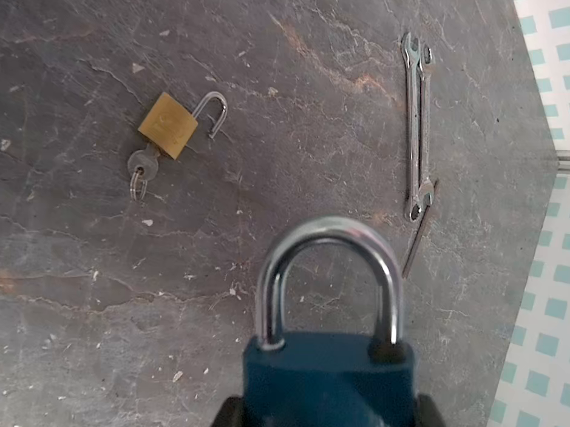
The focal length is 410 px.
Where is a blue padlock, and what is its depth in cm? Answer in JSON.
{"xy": [328, 383], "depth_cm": 8.4}
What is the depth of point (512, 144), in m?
0.584
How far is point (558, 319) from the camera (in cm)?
67.3
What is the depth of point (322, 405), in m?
0.085
